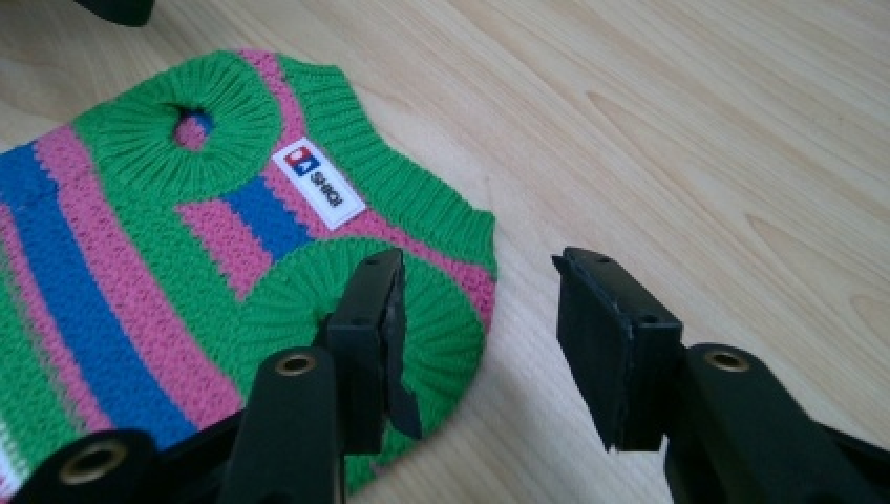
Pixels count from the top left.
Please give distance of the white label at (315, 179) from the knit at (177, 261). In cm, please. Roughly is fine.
5 centimetres
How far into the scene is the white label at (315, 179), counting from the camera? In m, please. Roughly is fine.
0.16 metres
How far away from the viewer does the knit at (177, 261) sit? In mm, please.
142 millimetres
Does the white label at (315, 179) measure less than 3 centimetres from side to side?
Yes
